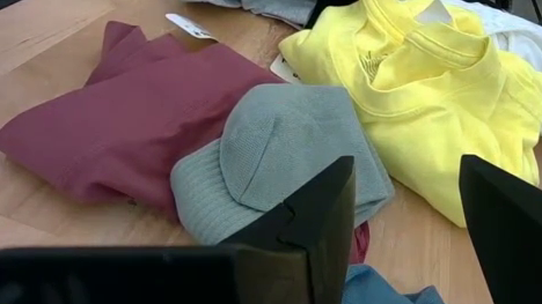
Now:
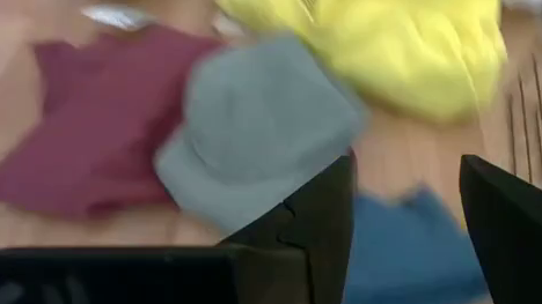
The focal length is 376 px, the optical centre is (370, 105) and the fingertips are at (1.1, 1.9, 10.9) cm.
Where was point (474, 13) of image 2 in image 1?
[517, 131]
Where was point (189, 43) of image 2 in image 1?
[249, 68]
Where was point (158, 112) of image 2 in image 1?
[195, 119]
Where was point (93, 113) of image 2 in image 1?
[136, 97]
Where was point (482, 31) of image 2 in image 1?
[522, 150]
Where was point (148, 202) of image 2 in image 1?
[147, 204]
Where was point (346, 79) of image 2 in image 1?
[380, 155]
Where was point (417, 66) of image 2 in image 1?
[455, 161]
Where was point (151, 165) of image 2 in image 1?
[168, 168]
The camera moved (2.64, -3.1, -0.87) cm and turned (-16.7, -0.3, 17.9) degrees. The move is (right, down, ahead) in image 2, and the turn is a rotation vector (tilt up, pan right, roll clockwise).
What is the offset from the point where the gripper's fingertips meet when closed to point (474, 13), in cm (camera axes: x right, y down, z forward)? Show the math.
In image 1: (517, 131)
Lens distortion: small
With the camera's turn undone = (517, 131) rotated by (16.7, 0.3, -17.9) degrees = (509, -28)
Disparity in y = -28 - 13 = -41 px
Pixels from centre = -28 - 105 = -133 px
Depth = (focal length * move down - pixels from centre * move ahead) / disparity = (376 * (-3.1) - (-133) * (-0.87)) / (-41) = (-1165.6 - 115.71) / (-41) = -1281.31 / (-41) = 31.3 cm
Right of the camera = (x - centre x) * depth / focal length = (474 - 370) * 31.3 / 376 = 8.7 cm
Down from the camera = (y - centre y) * depth / focal length = (13 - 105) * 31.3 / 376 = -7.7 cm
Offset = (right, down, depth) - fingertips = (8.7, -7.7, 31.3) - (1.1, 1.9, 10.9) = (7.6, -9.6, 20.4) cm
Between the fingers? no
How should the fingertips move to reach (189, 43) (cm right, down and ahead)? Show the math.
In image 1: (249, 68)
Lens distortion: small
With the camera's turn undone = (249, 68) rotated by (16.7, 0.3, -17.9) degrees = (221, -5)
Disparity in y = -5 - 43 = -48 px
Pixels from centre = -5 - 105 = -110 px
Depth = (focal length * move down - pixels from centre * move ahead) / disparity = (376 * (-3.1) - (-110) * (-0.87)) / (-48) = (-1165.6 - 95.7) / (-48) = -1261.3 / (-48) = 26.3 cm
Right of the camera = (x - centre x) * depth / focal length = (189 - 370) * 26.3 / 376 = -12.7 cm
Down from the camera = (y - centre y) * depth / focal length = (43 - 105) * 26.3 / 376 = -4.3 cm
Offset = (right, down, depth) - fingertips = (-12.7, -4.3, 26.3) - (1.1, 1.9, 10.9) = (-13.8, -6.2, 15.4) cm
Between the fingers? no
